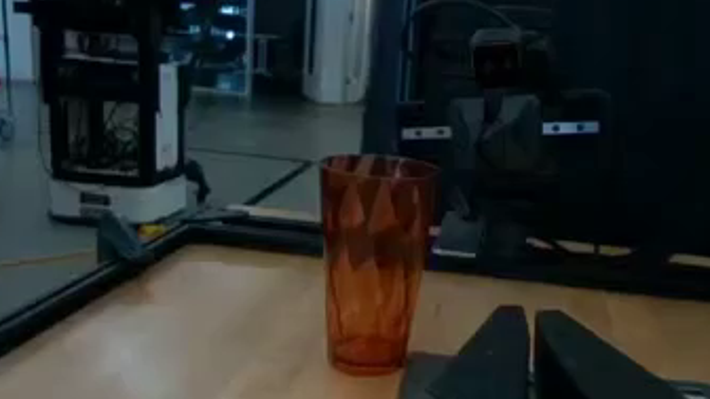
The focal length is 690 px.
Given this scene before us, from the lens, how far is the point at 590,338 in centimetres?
9.0

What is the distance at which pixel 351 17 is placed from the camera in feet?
16.10

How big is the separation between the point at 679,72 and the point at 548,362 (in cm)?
92.2

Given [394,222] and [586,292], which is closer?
[394,222]

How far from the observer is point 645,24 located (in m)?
0.89

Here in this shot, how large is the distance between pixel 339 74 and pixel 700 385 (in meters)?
4.58

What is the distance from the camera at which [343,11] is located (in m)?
4.89

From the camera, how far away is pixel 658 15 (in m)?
0.88

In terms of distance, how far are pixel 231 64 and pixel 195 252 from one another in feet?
14.56

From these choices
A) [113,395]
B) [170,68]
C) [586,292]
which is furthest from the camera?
[170,68]

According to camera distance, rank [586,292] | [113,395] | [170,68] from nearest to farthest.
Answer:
[113,395]
[586,292]
[170,68]

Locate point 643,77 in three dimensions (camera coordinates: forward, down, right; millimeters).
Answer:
(896, -170, 396)

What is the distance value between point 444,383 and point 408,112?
56.2 centimetres

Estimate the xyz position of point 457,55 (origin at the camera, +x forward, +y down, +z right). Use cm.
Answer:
(89.3, -18.8, 13.6)

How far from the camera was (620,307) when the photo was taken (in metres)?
0.66

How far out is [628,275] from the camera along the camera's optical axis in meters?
0.73

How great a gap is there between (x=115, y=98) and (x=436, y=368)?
296.9 cm

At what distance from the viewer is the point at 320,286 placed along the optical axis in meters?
0.69

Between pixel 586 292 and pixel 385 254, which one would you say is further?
pixel 586 292

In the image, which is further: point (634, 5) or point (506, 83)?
point (634, 5)

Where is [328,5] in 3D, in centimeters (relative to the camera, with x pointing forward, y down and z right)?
(489.4, -135.4, -16.4)

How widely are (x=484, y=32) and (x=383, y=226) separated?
216 millimetres

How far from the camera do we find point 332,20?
4906 millimetres
